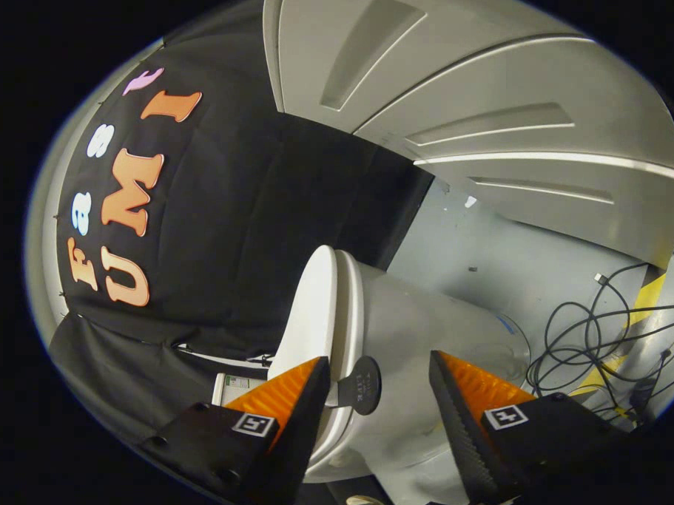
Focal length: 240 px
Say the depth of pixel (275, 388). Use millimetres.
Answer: about 103 millimetres
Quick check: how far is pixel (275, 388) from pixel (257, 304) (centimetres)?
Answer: about 126.2 centimetres
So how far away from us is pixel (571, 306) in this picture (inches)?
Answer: about 11.7 inches
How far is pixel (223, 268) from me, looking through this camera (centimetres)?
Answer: about 109.2 centimetres
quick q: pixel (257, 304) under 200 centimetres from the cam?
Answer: yes
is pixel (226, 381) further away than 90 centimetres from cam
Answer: no
